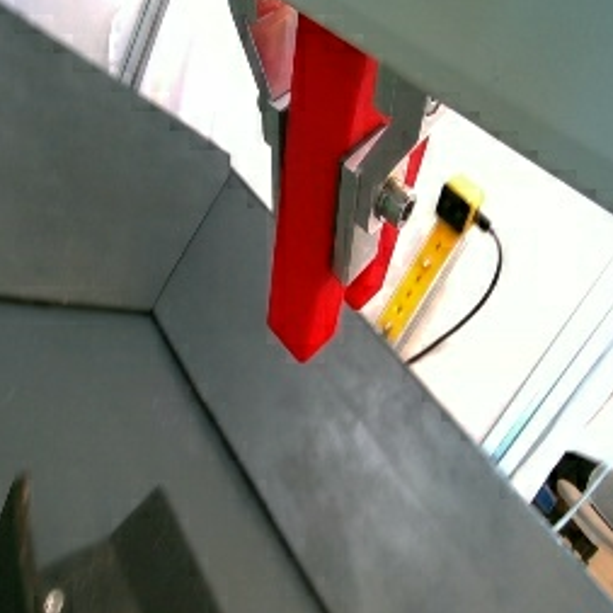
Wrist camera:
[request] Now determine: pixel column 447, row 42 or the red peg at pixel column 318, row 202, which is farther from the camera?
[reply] The red peg at pixel column 318, row 202 is farther.
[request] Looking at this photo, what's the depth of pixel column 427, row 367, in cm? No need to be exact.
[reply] That's 53 cm.
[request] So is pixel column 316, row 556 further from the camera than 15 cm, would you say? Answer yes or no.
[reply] Yes
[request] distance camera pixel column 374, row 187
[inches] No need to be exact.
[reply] 4 in, roughly.
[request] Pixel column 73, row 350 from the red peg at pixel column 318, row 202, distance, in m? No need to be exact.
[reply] Roughly 0.33 m in a straight line.
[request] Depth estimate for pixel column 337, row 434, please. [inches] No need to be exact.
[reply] Pixel column 337, row 434 sits about 16 in away.
